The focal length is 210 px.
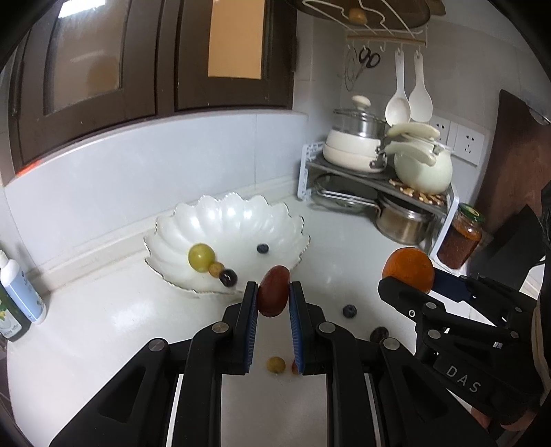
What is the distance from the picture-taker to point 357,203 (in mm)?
487

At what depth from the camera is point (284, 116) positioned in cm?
49.8

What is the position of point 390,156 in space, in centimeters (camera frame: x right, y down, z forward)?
(31.8, -20.8, 48.2)

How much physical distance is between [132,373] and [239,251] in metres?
0.36

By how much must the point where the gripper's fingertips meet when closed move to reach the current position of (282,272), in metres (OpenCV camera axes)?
(0.006, -0.012, -0.006)

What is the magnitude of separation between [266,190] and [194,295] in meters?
0.35

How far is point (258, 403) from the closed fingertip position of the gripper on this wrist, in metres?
0.17

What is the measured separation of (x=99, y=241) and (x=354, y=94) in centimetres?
72.7

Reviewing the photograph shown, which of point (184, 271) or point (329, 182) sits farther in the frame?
point (329, 182)

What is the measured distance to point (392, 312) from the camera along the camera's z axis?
298 mm

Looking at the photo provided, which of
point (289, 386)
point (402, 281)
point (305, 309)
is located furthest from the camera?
point (289, 386)

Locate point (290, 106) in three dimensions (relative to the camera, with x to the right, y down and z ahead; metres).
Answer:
(0.054, -0.395, 0.571)

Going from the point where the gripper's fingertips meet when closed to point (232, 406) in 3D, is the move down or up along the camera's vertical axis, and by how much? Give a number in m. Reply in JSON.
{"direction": "down", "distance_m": 0.165}

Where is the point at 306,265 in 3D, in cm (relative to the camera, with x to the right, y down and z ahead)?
(6.2, 6.0, 39.1)

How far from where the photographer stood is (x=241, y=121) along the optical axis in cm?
43.1

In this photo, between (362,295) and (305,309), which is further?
(362,295)

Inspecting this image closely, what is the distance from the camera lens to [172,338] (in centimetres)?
25.0

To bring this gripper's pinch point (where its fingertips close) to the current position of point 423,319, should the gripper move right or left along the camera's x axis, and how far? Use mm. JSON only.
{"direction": "right", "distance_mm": 84}

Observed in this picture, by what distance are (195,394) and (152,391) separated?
14mm

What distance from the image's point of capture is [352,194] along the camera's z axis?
0.61 m

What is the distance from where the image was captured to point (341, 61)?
18.19 inches

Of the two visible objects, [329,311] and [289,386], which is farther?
[329,311]

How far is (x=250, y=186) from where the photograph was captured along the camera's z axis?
0.55 meters

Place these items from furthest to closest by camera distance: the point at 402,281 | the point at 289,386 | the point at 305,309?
the point at 289,386 → the point at 402,281 → the point at 305,309

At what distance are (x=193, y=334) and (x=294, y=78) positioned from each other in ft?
2.27

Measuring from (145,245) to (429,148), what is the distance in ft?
1.93

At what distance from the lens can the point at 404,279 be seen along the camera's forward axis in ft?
0.41
